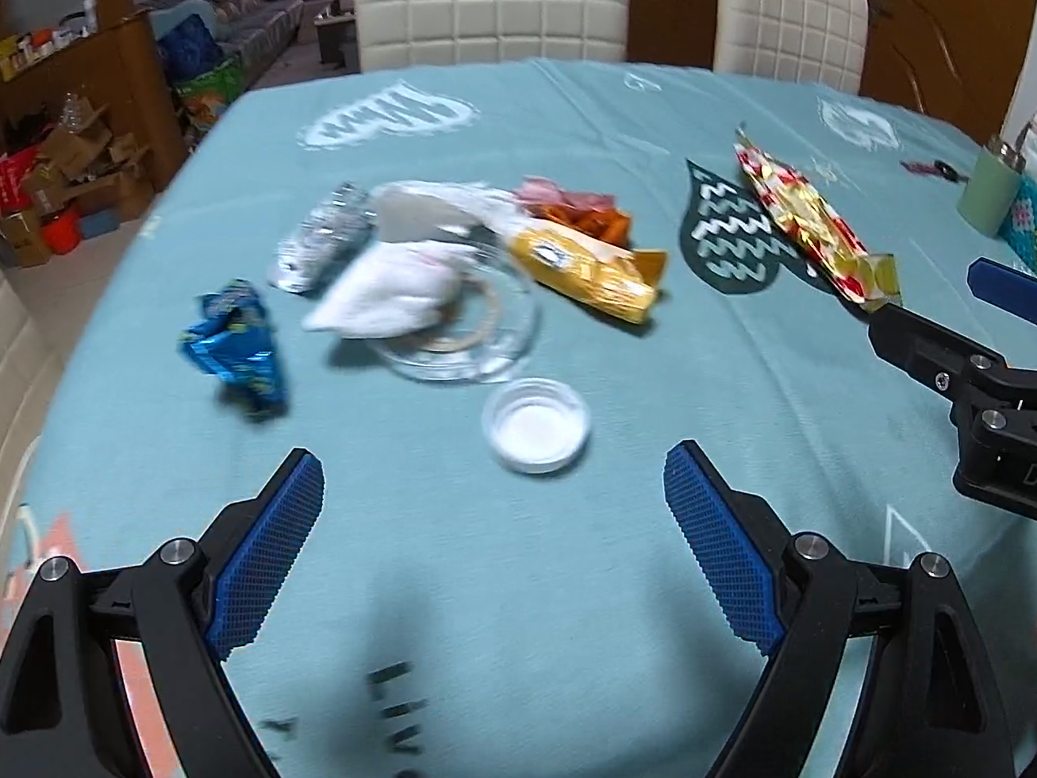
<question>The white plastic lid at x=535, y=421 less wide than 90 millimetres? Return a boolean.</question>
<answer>true</answer>
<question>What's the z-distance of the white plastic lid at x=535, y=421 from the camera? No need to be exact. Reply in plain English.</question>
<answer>201 millimetres from the camera.</answer>
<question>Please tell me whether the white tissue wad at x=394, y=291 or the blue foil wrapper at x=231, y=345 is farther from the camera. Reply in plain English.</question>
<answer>The white tissue wad, I'd say.</answer>
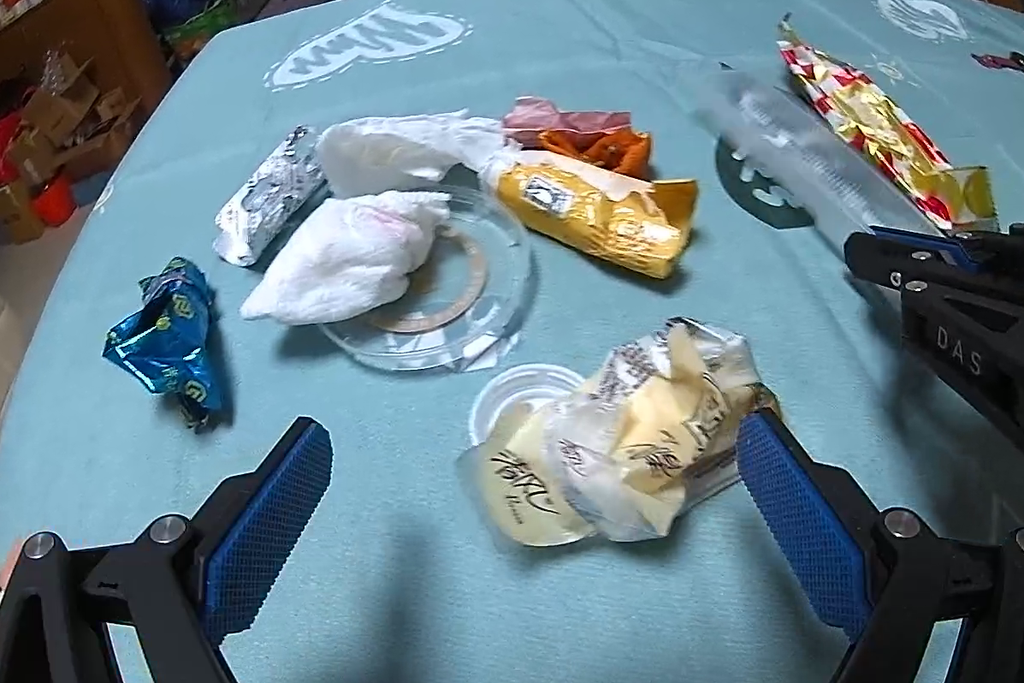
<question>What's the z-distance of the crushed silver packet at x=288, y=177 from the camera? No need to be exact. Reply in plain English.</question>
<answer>223 millimetres from the camera.</answer>
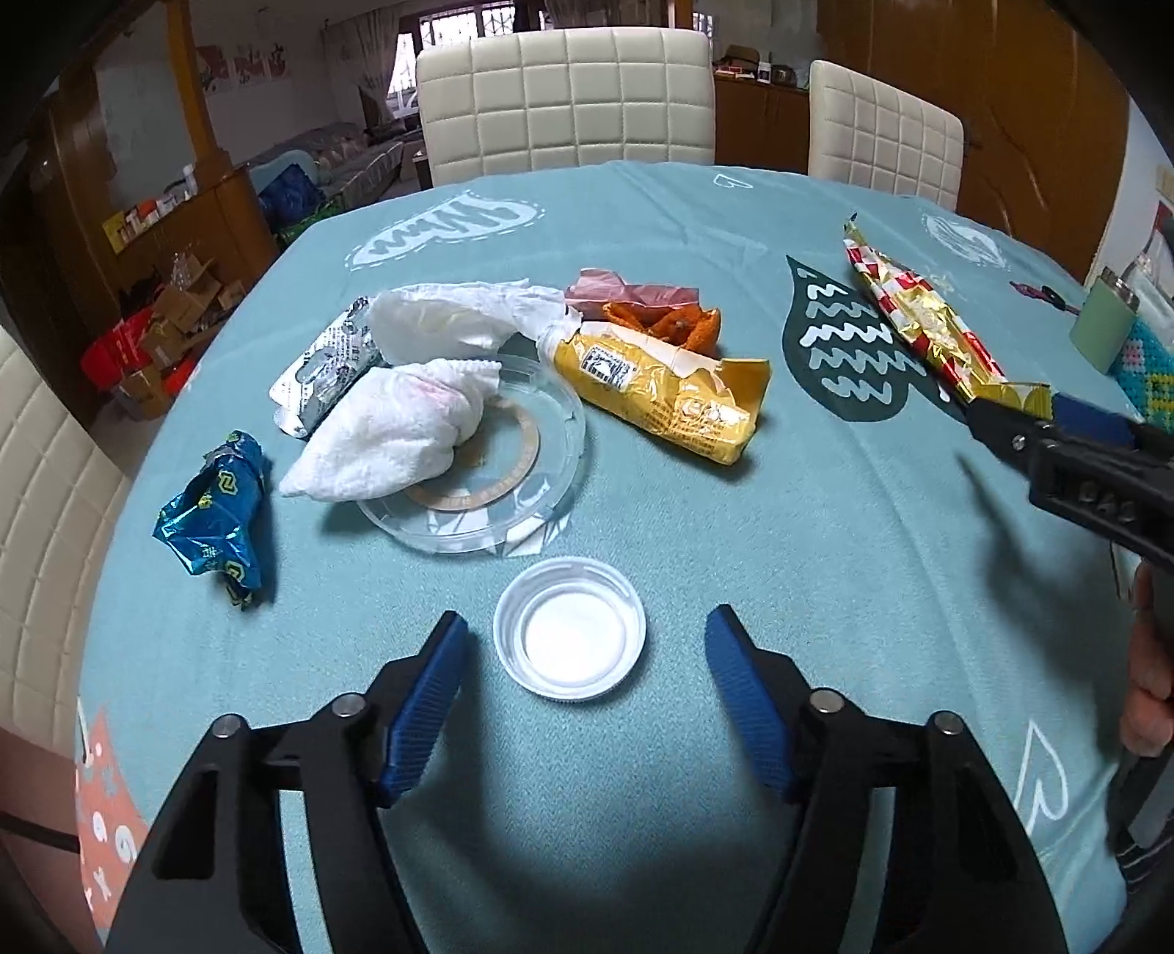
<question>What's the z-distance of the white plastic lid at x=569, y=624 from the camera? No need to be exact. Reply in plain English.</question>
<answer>125 millimetres from the camera.</answer>
